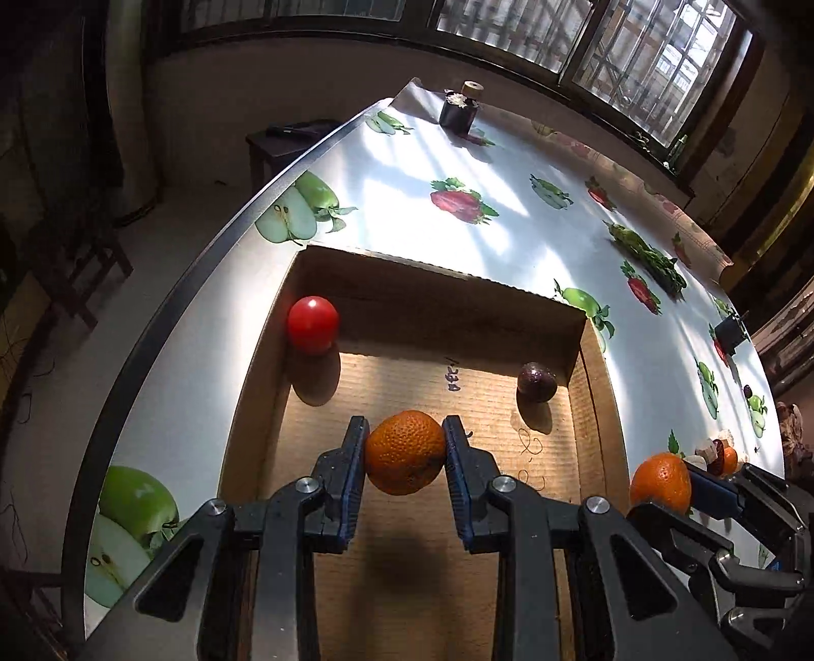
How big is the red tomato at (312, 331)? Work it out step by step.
Real size: about 3.1 cm
Edges: (312, 296), (312, 354)
Apparent size = 354 - 296 = 58 px
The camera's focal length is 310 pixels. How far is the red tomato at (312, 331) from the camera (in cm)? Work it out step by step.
Distance from the camera = focal length * real size / apparent size = 310 * 3.1 / 58 = 16.6 cm
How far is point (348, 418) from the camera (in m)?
0.161
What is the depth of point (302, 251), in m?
0.170
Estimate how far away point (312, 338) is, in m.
0.159
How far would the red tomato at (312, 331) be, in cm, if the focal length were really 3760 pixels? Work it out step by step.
Distance from the camera = focal length * real size / apparent size = 3760 * 3.1 / 58 = 201.0 cm
